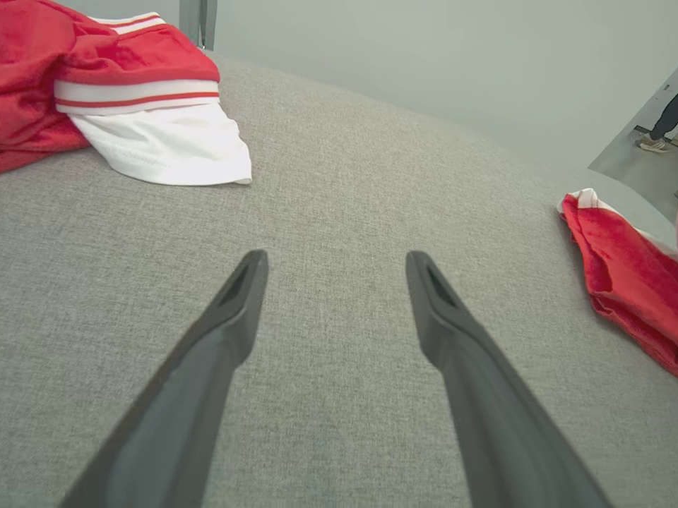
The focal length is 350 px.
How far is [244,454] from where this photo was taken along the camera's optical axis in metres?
0.144

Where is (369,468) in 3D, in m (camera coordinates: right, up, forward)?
(0.014, -0.097, 0.157)

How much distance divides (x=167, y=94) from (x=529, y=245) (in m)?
0.282

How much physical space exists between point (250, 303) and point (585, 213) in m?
0.316

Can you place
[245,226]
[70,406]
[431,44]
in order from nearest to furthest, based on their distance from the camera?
[70,406], [245,226], [431,44]

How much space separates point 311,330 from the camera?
0.578 ft

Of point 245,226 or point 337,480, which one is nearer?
point 337,480

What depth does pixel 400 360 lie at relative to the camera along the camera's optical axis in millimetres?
184

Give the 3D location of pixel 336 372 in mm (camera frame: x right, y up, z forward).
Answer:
(-1, -58, 170)

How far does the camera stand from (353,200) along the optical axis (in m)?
0.241

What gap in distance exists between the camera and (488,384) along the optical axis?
0.066 metres

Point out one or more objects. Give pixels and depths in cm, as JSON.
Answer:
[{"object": "shorts", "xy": [650, 296], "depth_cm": 24.5}]

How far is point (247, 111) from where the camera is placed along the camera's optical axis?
0.274 metres

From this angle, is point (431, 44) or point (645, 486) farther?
point (431, 44)

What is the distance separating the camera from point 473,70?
673 millimetres

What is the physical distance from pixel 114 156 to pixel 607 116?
3.065ft

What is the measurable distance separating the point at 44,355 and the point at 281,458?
0.351 ft

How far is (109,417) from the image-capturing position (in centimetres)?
13.3
